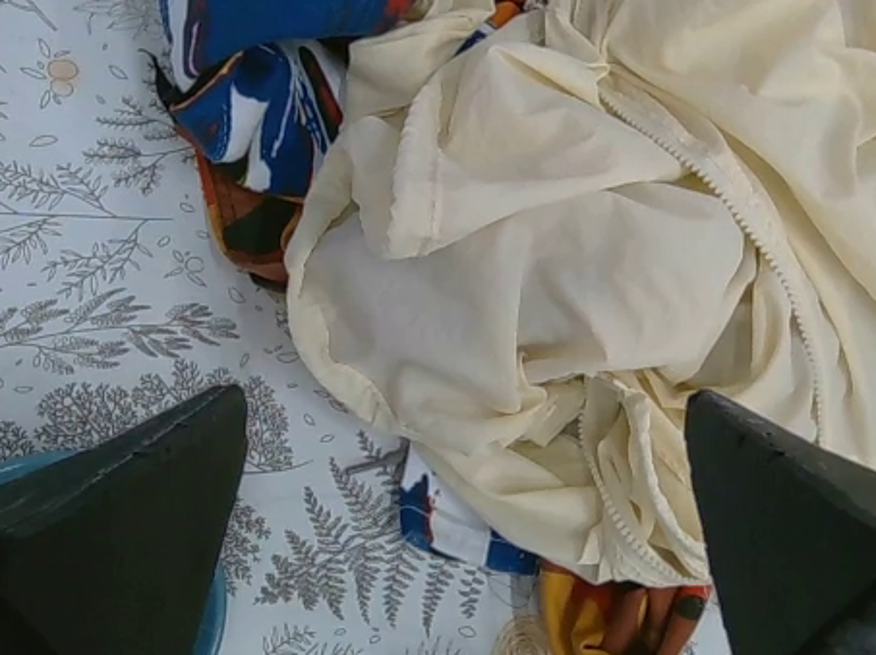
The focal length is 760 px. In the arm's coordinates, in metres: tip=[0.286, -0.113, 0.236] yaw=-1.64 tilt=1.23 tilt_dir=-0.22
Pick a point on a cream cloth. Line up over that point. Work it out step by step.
Cream cloth: at (681, 207)
Spot straight below the gripper: (267, 495)
Offset right in the picture: about 0.123 m
Offset up in the picture: about 0.105 m
Picture right, in the arm's axes = (cos(yaw), sin(yaw)) = (cos(-1.64), sin(-1.64)) = (-0.069, -0.998)
Picture up, in the arm's axes = (-sin(yaw), cos(yaw)) = (0.998, -0.069)
Move = offset right * picture right + offset up * picture up = 0.123 * (-0.069, -0.998) + 0.105 * (0.998, -0.069) = (0.096, -0.130) m
New position = tip + move = (0.286, -0.113) + (0.096, -0.130) = (0.382, -0.243) m
Distance to move = sqrt(0.096^2 + (-0.130)^2) = 0.162 m
Lined up already (within 0.02 m)? 0.162 >= 0.02, so no
